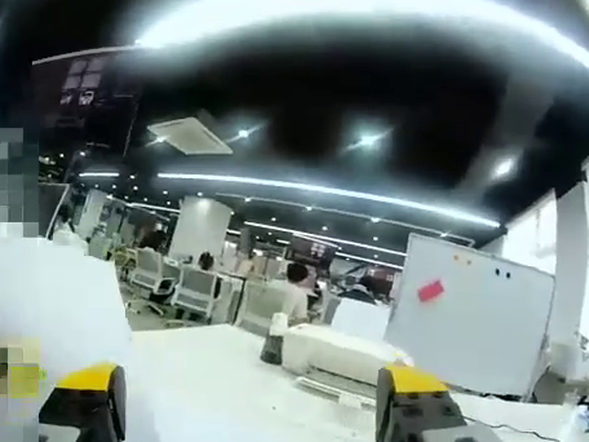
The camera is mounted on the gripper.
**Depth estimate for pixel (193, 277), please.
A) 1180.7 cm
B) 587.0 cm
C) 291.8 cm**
C

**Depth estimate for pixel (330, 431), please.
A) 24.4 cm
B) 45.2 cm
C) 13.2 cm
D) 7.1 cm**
B

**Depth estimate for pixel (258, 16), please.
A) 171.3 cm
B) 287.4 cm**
A

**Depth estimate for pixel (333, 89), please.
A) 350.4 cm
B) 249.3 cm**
B

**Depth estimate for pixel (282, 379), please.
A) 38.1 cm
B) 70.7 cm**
B

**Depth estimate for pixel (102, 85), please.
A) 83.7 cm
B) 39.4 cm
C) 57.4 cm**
C

